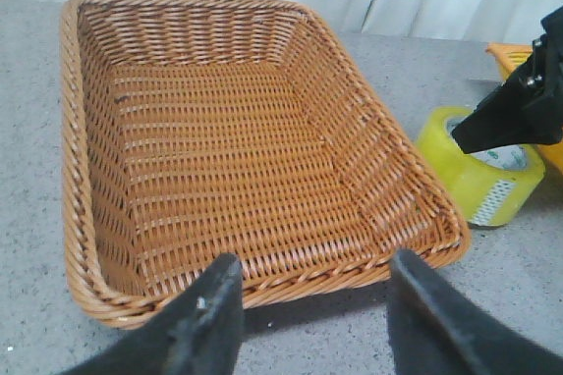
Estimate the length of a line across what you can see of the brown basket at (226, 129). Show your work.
Real size ≈ 23.2 cm
Edge pixels: (64, 162), (415, 154)
Apparent size = sqrt((415 - 64)^2 + (162 - 154)^2) = 351 px
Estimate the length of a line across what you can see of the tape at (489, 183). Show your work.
Real size ≈ 9.8 cm
Edge pixels: (419, 135), (525, 199)
Apparent size = sqrt((525 - 419)^2 + (199 - 135)^2) = 124 px
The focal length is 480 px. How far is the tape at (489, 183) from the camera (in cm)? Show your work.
Distance = focal length * real size / apparent size = 480 * 9.8 / 124 = 37.9 cm
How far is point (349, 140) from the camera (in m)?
0.408
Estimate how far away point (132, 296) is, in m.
0.227
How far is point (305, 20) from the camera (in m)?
0.491
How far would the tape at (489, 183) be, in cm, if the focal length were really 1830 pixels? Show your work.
Distance = focal length * real size / apparent size = 1830 * 9.8 / 124 = 144.6 cm
